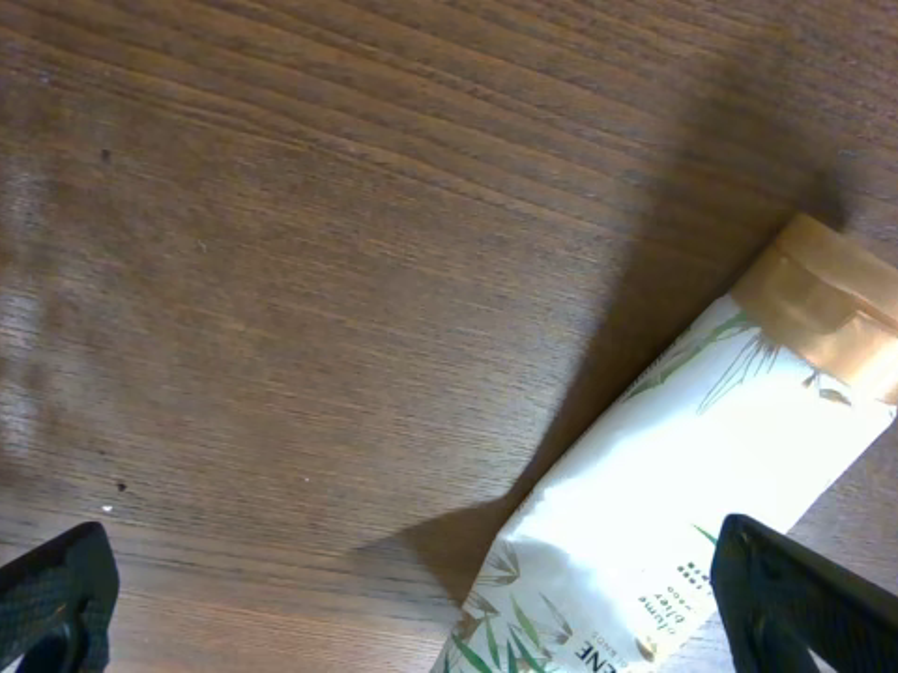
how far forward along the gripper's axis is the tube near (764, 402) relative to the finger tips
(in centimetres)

5.6 centimetres

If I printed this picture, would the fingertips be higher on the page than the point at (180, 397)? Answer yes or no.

no

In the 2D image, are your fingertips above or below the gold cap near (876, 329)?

below

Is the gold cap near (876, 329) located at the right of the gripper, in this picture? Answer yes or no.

yes

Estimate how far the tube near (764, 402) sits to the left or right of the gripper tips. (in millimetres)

right 86 millimetres

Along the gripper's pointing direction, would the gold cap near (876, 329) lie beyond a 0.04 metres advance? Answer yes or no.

yes

